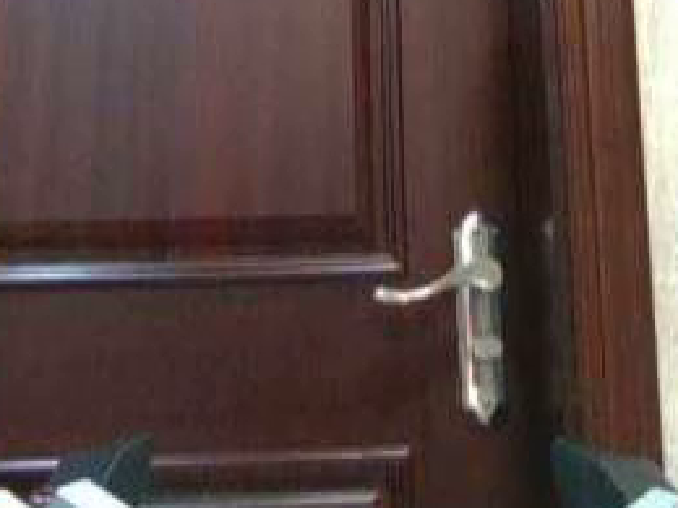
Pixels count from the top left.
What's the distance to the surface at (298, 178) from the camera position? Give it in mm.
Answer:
807 mm
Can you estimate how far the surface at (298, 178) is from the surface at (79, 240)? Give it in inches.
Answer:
8.3 in
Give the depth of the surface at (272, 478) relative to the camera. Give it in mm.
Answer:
781 mm
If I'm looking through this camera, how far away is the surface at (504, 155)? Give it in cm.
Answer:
81.6 cm
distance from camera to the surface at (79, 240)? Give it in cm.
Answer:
78.9 cm
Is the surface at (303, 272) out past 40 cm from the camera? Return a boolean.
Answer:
true
